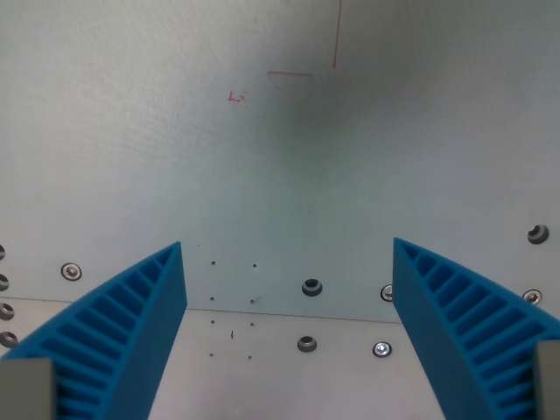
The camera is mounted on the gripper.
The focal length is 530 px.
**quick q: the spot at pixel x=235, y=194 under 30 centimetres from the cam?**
nope

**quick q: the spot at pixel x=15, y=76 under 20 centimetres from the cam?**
nope

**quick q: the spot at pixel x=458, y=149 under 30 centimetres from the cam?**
nope

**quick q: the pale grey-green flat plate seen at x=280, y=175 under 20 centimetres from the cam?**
nope

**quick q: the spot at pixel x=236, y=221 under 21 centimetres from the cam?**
nope

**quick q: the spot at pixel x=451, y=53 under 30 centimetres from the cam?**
nope

